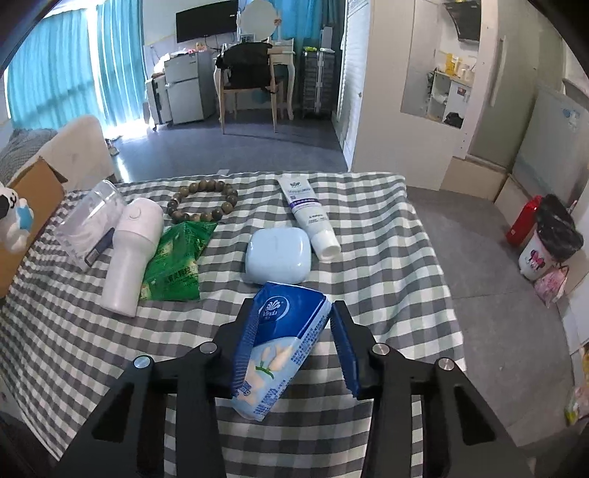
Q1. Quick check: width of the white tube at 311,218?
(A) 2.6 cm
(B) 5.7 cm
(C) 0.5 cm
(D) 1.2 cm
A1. A

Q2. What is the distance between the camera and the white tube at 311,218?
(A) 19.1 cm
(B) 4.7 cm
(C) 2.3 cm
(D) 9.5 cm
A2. A

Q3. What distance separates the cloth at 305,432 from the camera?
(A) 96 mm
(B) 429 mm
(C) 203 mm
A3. A

